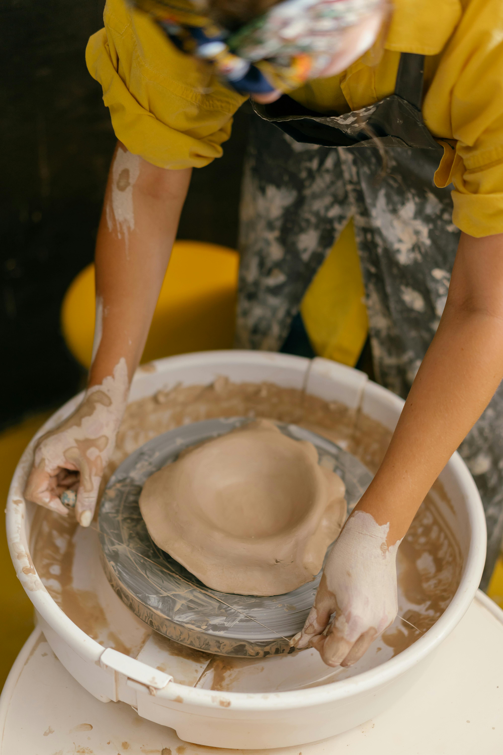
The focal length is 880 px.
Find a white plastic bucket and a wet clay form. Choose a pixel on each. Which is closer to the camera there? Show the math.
White plastic bucket: at (237, 706), depth: about 83.0 cm
Wet clay form: at (247, 510), depth: about 106.9 cm
Depths: 83.0 < 106.9
Closer to the camera: white plastic bucket
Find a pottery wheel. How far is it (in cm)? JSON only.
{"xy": [178, 584], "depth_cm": 97.1}
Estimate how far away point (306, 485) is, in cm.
106.0
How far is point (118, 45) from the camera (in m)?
0.960
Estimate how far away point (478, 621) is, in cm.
106.0
